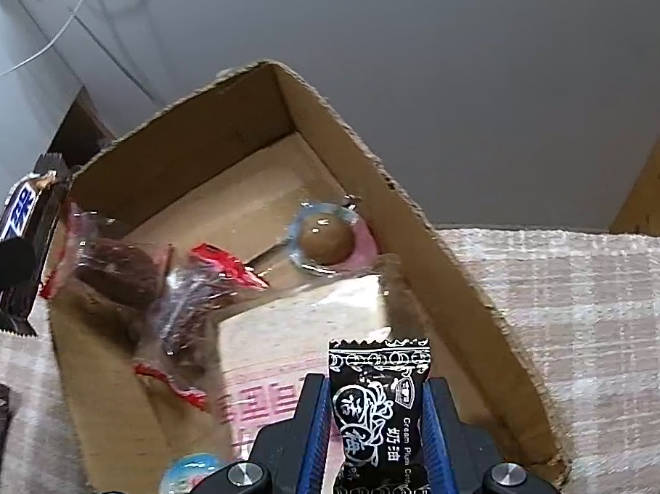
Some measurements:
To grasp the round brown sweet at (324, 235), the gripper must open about one inch.
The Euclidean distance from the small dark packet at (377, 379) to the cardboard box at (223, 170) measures eight inches.
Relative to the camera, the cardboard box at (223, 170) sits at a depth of eleven inches.
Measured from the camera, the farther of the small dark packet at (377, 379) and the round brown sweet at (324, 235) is the round brown sweet.
